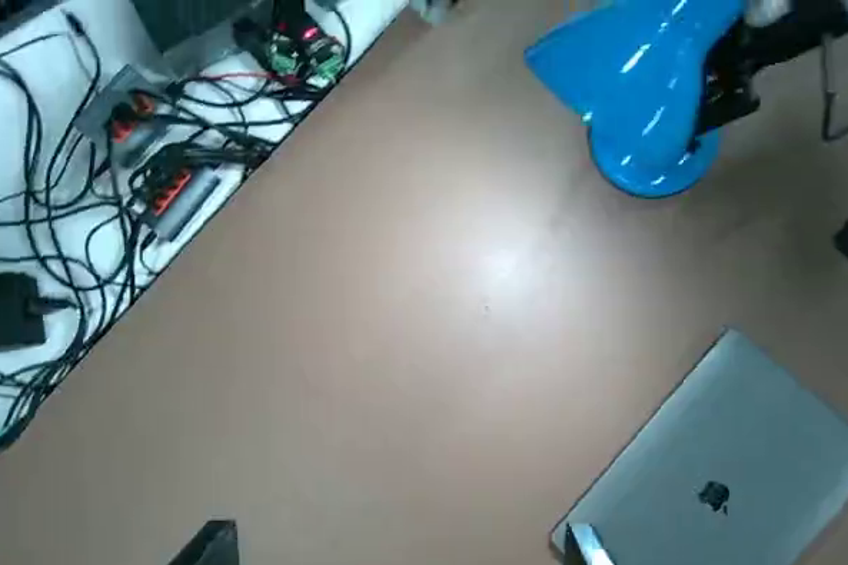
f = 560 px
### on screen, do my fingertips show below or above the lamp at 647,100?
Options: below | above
below

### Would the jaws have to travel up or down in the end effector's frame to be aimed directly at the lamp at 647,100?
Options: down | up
up

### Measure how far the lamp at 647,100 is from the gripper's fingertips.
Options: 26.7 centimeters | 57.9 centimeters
26.7 centimeters

